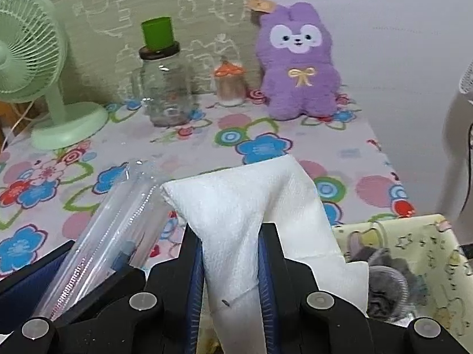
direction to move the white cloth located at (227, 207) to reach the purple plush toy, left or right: right
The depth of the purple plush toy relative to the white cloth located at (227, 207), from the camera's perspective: farther.
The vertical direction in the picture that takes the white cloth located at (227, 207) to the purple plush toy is up.
